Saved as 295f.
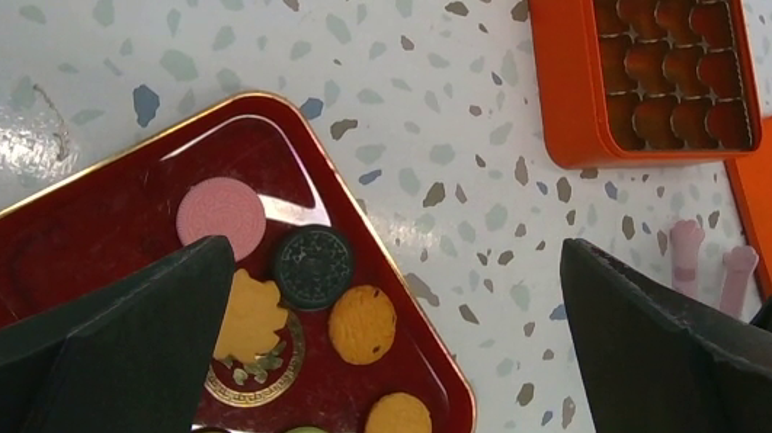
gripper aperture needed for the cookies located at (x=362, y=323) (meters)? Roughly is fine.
~0.04 metres.

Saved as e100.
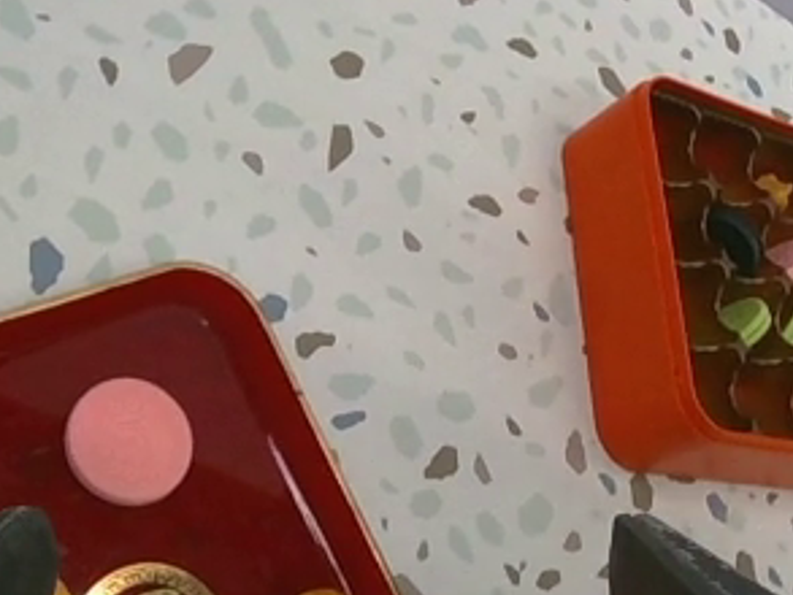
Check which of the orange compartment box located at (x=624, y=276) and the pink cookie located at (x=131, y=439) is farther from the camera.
The orange compartment box.

